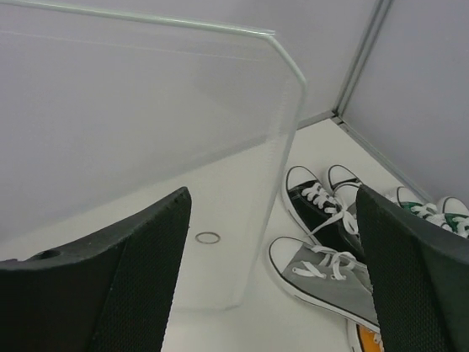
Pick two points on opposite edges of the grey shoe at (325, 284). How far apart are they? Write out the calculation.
Real span ≈ 9.3 cm
Opposite edges: (317, 305), (340, 252)
Span in pixels = sqrt((340 - 317)^2 + (305 - 252)^2) = 58 px
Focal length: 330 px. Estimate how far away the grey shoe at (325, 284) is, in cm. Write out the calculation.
Distance from the camera = focal length * real span / span in pixels = 330 * 9.3 / 58 = 52.9 cm
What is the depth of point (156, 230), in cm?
10.6
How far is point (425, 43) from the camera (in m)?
0.722
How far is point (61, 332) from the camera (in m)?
0.063
